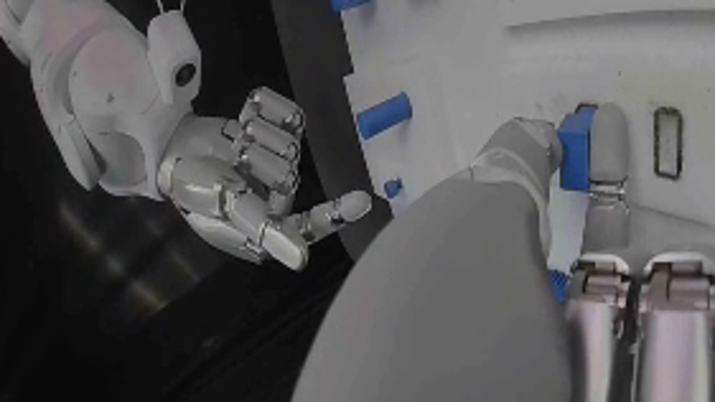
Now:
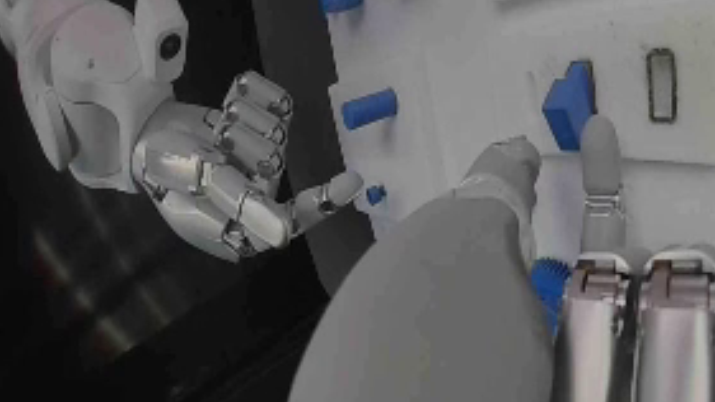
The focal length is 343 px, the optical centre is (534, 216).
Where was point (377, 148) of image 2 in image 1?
[393, 148]
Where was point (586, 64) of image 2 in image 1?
[594, 109]
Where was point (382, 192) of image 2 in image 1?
[399, 185]
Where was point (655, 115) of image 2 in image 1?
[660, 170]
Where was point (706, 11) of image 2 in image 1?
out of view
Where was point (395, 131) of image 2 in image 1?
[410, 134]
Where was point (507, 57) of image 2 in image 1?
[517, 86]
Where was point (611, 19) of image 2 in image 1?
[621, 68]
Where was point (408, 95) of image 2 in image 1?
[421, 104]
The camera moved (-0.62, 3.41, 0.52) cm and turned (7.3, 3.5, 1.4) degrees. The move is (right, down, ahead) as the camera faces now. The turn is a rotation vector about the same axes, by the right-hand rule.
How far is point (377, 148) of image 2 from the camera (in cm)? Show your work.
In image 1: (393, 148)
Lens distortion: too large to triangulate
Depth by eye ~ 25.6 cm
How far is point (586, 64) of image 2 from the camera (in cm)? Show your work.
In image 1: (594, 109)
Lens distortion: too large to triangulate
Depth by eye ~ 13.9 cm
